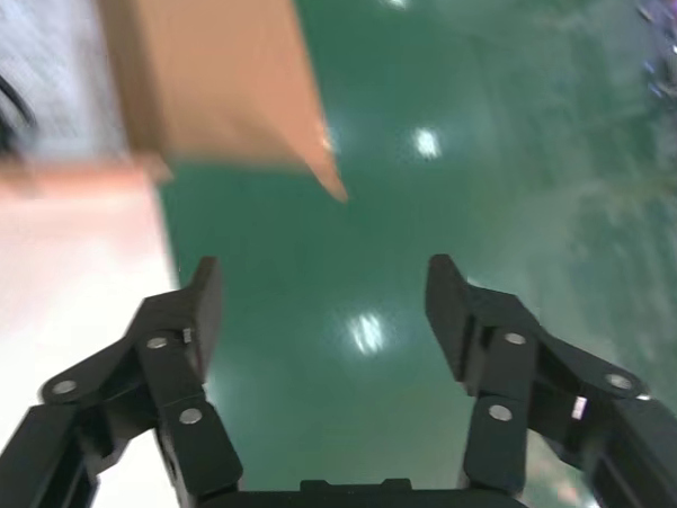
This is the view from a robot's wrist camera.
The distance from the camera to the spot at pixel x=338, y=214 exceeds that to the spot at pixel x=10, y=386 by 29.8 cm.
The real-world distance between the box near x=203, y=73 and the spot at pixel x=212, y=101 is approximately 2.6 cm.
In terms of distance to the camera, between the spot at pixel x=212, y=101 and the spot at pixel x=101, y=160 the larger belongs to the spot at pixel x=212, y=101.
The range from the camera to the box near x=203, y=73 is 42.3 cm.
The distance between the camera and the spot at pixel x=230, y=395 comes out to 41.2 cm.
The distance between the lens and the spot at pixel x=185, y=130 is 39.7 cm.
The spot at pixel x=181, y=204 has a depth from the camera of 40.9 cm.
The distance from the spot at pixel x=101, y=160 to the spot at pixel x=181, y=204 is 7.5 cm.
